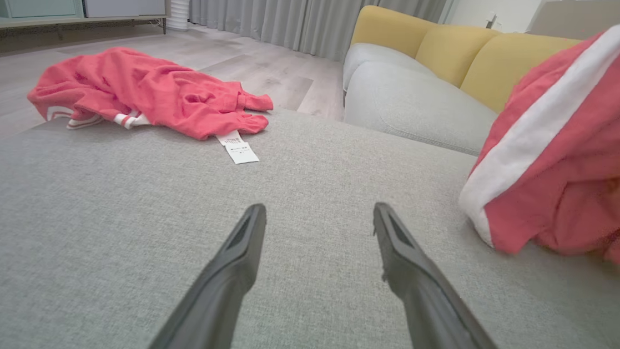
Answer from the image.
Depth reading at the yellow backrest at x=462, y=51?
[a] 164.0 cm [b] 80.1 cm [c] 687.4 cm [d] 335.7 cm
[a] 164.0 cm
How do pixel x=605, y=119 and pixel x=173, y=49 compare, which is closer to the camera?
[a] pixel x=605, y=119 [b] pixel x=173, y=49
[a] pixel x=605, y=119
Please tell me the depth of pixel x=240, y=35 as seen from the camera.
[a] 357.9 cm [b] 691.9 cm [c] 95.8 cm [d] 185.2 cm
[a] 357.9 cm
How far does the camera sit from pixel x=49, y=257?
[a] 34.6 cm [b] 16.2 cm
[b] 16.2 cm
